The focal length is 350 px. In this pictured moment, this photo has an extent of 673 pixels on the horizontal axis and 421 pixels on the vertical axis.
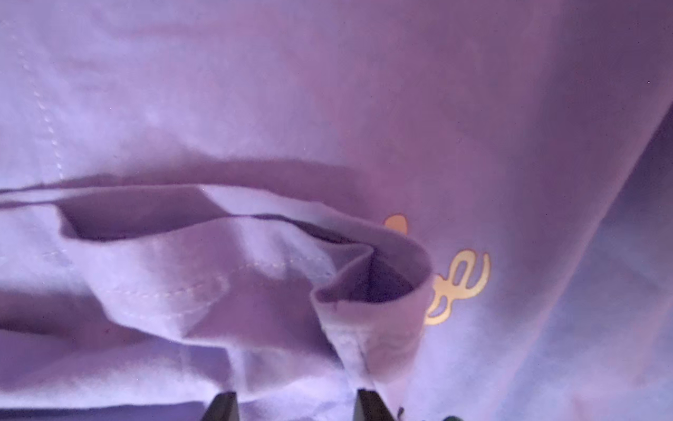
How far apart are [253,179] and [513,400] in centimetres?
12.4

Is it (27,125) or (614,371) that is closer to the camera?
(27,125)

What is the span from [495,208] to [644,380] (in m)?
0.089

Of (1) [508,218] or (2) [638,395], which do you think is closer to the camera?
(1) [508,218]

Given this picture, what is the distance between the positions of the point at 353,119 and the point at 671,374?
141 mm

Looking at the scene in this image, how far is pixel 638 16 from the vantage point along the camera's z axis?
9.1 centimetres

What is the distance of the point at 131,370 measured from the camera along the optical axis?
0.342ft

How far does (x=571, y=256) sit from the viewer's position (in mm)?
117

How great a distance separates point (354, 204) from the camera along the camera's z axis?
0.347 ft

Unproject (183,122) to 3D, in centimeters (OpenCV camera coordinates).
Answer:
(-4.1, -2.2, 9.1)

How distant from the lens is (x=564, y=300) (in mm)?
124

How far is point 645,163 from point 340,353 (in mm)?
95

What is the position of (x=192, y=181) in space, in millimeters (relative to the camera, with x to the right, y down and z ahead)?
(-42, -8, 98)

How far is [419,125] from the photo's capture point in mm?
97

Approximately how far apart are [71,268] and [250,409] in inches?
3.02

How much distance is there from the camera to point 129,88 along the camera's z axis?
8.6cm

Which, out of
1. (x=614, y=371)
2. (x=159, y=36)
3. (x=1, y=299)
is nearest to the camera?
(x=159, y=36)

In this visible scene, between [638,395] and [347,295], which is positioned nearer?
[347,295]

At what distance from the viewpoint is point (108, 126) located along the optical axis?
89mm

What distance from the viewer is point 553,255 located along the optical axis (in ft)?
0.383

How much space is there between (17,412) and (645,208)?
0.202 m

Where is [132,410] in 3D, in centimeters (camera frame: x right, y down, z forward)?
(-7.0, 6.4, 11.3)

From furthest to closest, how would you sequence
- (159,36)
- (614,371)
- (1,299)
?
(614,371) > (1,299) > (159,36)
